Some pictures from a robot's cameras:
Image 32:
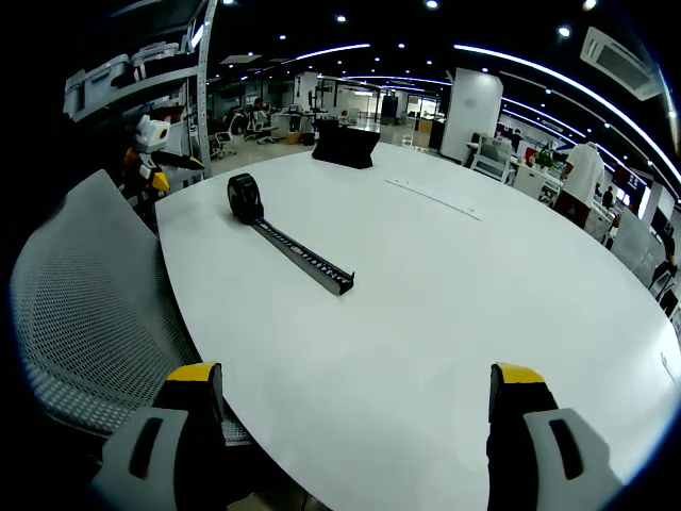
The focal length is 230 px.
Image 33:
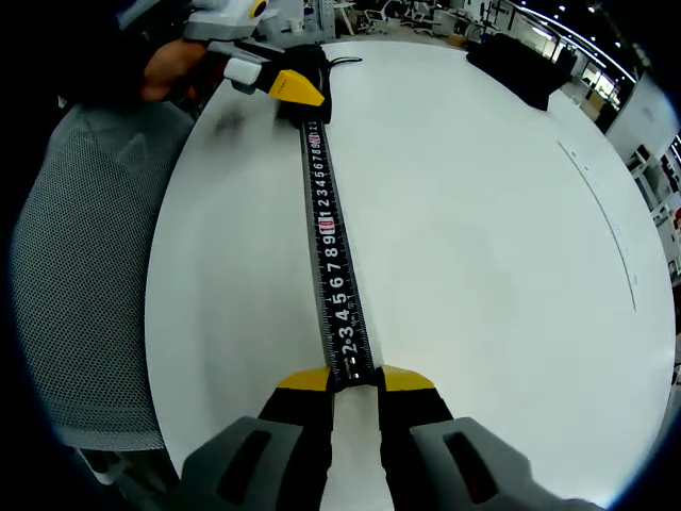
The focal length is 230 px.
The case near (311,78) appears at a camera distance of 16.2 cm.
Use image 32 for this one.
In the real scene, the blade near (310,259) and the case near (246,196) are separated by 18.2 cm, point to point.
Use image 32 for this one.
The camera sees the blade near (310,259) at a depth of 30.8 cm.
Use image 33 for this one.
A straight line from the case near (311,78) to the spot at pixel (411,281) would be 20.5 cm long.
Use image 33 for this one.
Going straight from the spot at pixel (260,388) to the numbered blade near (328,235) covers 10.9 cm.
